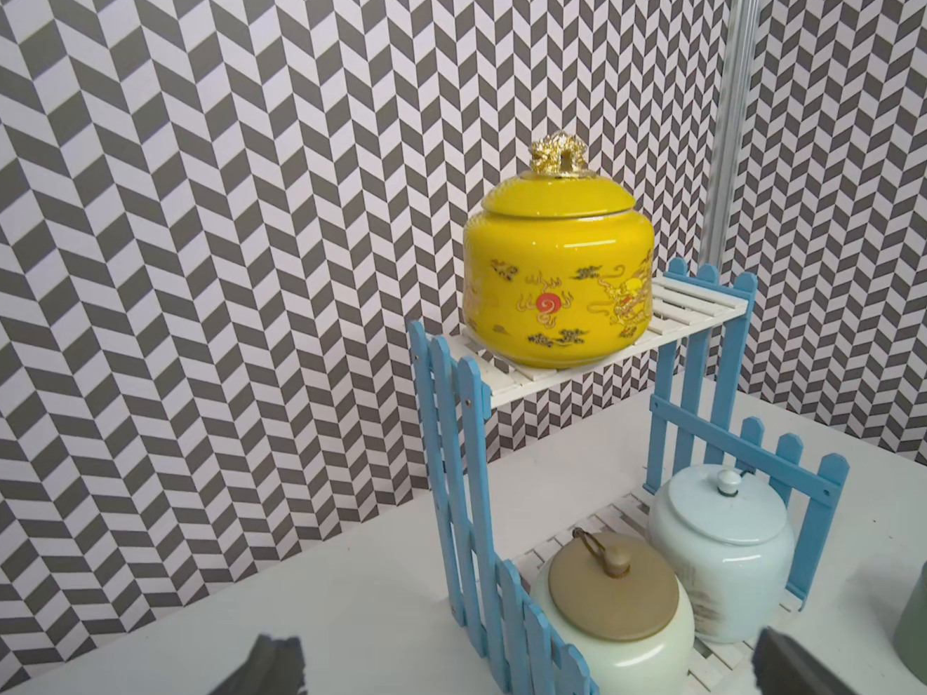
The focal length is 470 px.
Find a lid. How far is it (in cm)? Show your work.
Pixel: (611, 579)
Opposite edges: (549, 570), (678, 602)
Apparent size = sqrt((678 - 549)^2 + (602 - 570)^2) = 133 px
True size: about 9.6 cm
Distance = focal length * true size / apparent size = 470 * 9.6 / 133 = 33.9 cm
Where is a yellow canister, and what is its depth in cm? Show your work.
Pixel: (559, 243)
Opposite edges: (464, 249), (652, 250)
Apparent size = sqrt((652 - 464)^2 + (250 - 249)^2) = 188 px
True size: about 11.6 cm
Distance = focal length * true size / apparent size = 470 * 11.6 / 188 = 29.0 cm
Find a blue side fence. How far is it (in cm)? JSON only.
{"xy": [541, 672], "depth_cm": 31.4}
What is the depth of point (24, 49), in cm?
34.0
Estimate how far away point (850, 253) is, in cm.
71.9
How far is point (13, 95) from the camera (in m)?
0.343
